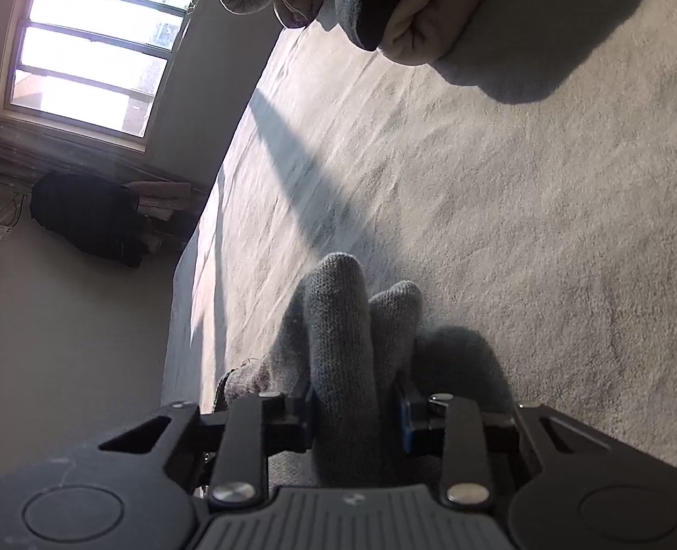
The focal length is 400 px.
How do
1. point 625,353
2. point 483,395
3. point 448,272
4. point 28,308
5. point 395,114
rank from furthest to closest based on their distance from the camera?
point 28,308 > point 395,114 > point 448,272 > point 483,395 > point 625,353

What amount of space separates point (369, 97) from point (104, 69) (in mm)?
2746

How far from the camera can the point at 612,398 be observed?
10.0 cm

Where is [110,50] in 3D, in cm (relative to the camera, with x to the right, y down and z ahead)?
(-156.0, -152.5, 206.1)

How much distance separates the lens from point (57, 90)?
7.003ft

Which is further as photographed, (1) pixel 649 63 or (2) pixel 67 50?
(2) pixel 67 50

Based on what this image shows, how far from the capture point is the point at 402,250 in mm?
238

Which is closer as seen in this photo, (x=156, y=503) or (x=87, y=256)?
(x=156, y=503)

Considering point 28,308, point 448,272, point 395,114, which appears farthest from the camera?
point 28,308

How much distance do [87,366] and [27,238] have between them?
1125 millimetres

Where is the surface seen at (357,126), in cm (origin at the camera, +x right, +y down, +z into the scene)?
(1.6, -13.7, 35.1)

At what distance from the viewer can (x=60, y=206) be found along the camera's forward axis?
2266 millimetres

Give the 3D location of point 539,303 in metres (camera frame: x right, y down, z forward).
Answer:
(0.076, 0.010, 0.137)

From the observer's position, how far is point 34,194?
2235 mm

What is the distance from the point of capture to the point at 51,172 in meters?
2.256

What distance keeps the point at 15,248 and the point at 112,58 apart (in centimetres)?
145.2

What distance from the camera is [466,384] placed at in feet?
0.525

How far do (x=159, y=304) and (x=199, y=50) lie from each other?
170.0 centimetres

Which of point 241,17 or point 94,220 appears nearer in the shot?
point 241,17

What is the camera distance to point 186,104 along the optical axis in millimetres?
2341

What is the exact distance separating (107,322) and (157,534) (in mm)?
2616

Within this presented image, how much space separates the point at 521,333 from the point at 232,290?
1.934 ft

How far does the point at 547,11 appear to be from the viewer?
0.157m
